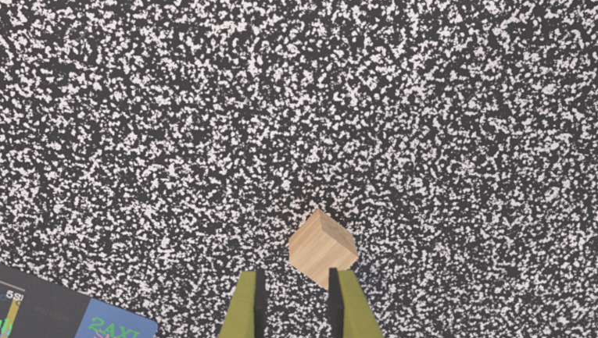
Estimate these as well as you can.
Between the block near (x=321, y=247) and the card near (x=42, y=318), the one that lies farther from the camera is the card.
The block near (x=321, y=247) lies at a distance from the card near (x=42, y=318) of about thirteen centimetres.
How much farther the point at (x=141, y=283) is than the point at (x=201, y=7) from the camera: four centimetres.
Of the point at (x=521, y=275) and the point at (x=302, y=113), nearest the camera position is the point at (x=302, y=113).
